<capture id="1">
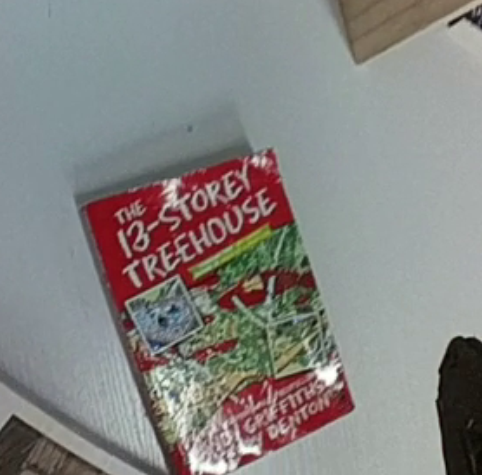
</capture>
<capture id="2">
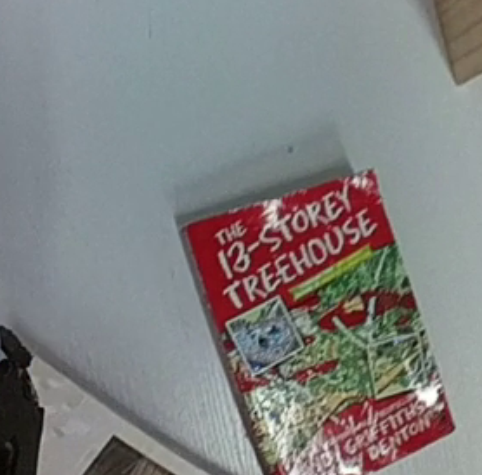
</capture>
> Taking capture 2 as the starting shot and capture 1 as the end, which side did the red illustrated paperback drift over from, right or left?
right
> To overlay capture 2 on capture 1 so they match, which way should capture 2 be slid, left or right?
left
